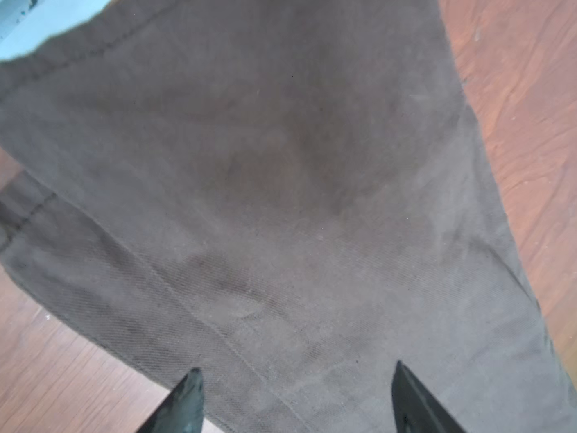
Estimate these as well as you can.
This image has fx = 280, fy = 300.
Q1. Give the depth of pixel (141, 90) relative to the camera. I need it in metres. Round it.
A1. 0.13 m

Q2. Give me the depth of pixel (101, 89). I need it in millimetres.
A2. 125 mm

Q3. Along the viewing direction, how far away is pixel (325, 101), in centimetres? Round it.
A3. 15 cm

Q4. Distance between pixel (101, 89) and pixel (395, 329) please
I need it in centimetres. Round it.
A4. 22 cm

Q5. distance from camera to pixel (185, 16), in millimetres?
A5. 127 mm

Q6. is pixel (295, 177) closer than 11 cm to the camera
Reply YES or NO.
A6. NO

